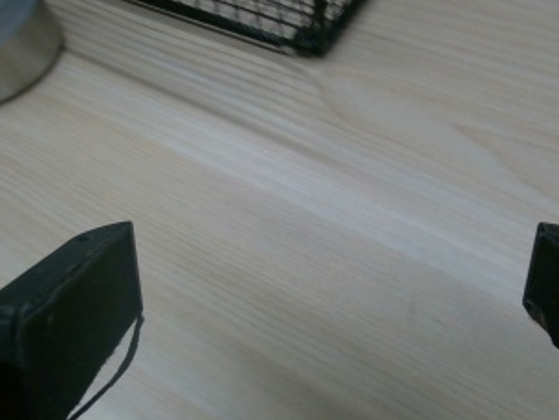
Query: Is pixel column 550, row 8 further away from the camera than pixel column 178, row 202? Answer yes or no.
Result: yes
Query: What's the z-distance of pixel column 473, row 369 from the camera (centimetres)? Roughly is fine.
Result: 13 centimetres
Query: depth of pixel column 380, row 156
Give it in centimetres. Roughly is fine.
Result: 17 centimetres
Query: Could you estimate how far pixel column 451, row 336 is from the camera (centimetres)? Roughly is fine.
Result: 14 centimetres
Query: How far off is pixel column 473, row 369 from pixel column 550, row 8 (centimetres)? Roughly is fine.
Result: 20 centimetres
